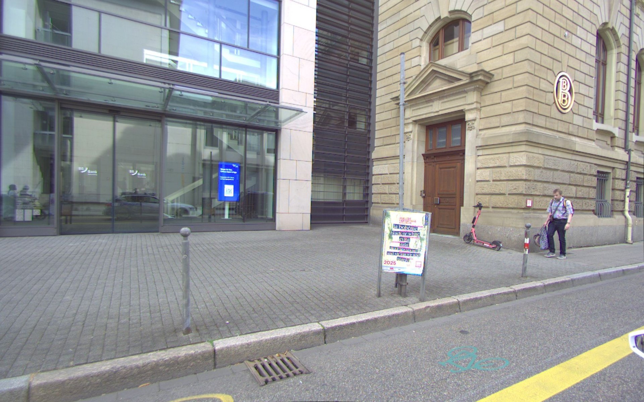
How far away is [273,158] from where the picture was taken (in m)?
11.4

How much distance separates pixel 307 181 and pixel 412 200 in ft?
13.4

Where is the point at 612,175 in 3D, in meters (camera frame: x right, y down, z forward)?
(10.93, -1.03, 12.52)

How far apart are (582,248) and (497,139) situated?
4.20 metres

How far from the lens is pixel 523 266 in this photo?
6.98 m

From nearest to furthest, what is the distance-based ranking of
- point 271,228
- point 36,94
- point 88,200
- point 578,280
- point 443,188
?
point 578,280 → point 36,94 → point 271,228 → point 443,188 → point 88,200

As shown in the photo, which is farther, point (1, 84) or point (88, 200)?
point (88, 200)

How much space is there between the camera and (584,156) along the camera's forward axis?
37.0 feet

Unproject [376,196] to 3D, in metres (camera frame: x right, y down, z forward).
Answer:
(2.18, -0.30, 13.98)

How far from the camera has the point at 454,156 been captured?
11.6 metres

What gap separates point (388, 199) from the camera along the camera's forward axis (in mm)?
13440

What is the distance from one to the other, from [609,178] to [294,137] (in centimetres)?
1185

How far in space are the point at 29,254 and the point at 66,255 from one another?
73 cm

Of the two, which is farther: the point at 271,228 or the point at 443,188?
the point at 443,188

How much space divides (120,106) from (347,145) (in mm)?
8130

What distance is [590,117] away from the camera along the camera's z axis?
1152 cm

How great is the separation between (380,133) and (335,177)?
2.60 meters

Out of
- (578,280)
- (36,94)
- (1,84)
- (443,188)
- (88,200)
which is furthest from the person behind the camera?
(88,200)

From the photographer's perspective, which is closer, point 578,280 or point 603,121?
point 578,280

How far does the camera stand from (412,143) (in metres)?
12.5

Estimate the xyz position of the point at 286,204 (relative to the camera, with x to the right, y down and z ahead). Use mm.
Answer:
(-1322, 21, 11413)

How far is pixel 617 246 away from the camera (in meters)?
10.7

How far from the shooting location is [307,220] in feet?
38.8
